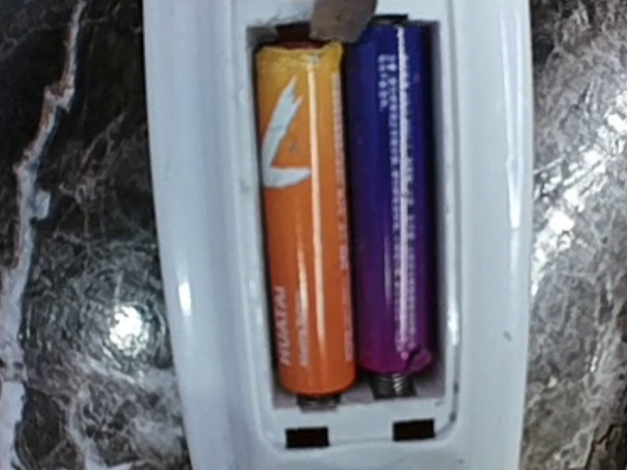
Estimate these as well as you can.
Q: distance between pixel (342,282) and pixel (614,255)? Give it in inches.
Roughly 1.9 in in a straight line.
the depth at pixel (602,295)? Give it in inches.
I'd say 3.5 in.
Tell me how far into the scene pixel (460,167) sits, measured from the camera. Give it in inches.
About 2.7 in.
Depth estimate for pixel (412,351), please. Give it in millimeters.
That's 71 mm.
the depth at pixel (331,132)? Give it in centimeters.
6.7 cm, roughly.
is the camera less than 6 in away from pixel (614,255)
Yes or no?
yes
